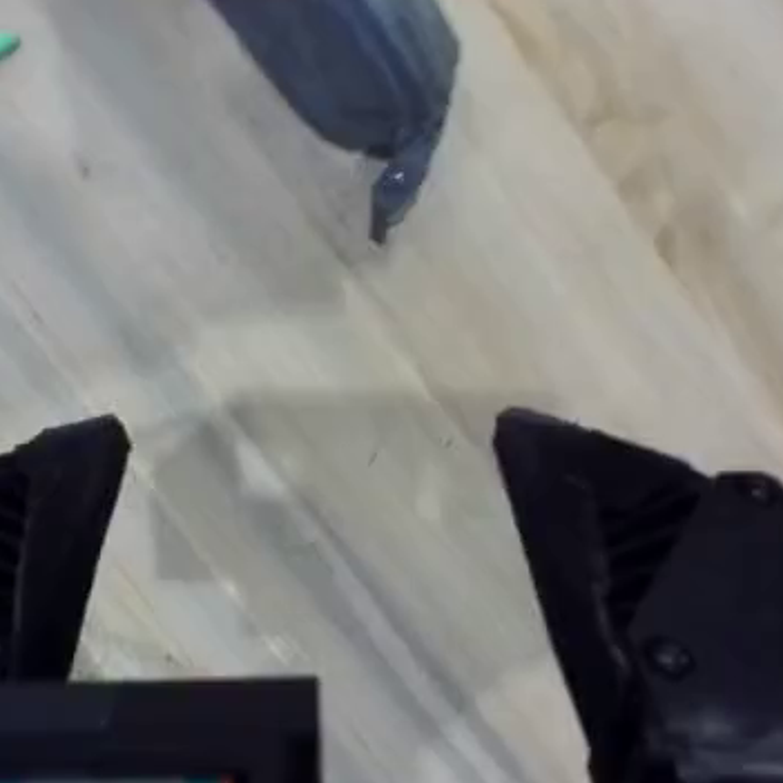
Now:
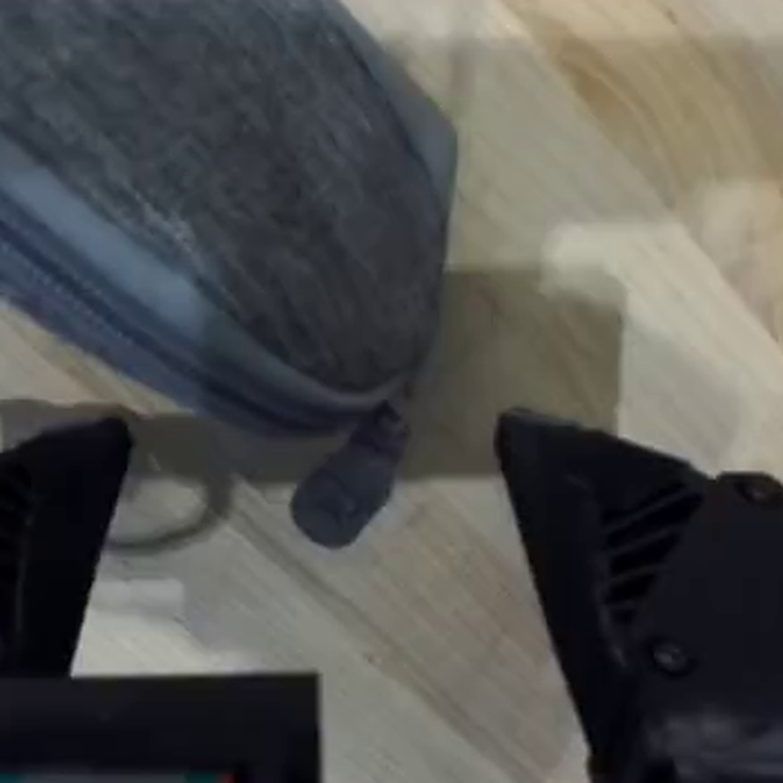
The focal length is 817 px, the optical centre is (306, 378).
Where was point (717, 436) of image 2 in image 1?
[580, 224]
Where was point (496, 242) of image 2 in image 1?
[475, 105]
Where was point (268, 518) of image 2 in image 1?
[344, 239]
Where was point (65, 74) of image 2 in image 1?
out of view
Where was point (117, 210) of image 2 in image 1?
out of view
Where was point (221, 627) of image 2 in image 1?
[308, 305]
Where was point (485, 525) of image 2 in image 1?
[459, 259]
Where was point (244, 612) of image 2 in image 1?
[322, 296]
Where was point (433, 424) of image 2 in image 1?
[437, 197]
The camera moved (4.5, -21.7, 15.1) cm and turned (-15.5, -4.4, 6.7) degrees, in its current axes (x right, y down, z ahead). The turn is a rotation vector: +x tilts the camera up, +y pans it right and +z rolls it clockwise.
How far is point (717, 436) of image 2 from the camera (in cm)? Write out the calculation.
Same point in image 1: (580, 224)
Lens distortion: small
With the camera's turn undone = (580, 224) rotated by (15.5, 4.4, -6.7) degrees = (648, -73)
Parallax in y = -73 − 436 = -509 px
Pixels from centre = -73 − 378 = -451 px
Depth = (focal length × move down − pixels from centre × move ahead) ÷ parallax = (817 × (-21.7) − (-451) × 15.1) ÷ (-509) = (-17728.9 − (-6810.1)) ÷ (-509) = -10918.8 ÷ (-509) = 21.5 cm
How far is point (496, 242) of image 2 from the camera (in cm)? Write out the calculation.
Same point in image 1: (475, 105)
Lens distortion: small
With the camera's turn undone = (475, 105) rotated by (15.5, 4.4, -6.7) degrees = (519, -207)
Parallax in y = -207 − 242 = -449 px
Pixels from centre = -207 − 378 = -585 px
Depth = (focal length × move down − pixels from centre × move ahead) ÷ parallax = (817 × (-21.7) − (-585) × 15.1) ÷ (-449) = (-17728.9 − (-8833.5)) ÷ (-449) = -8895.4 ÷ (-449) = 19.8 cm
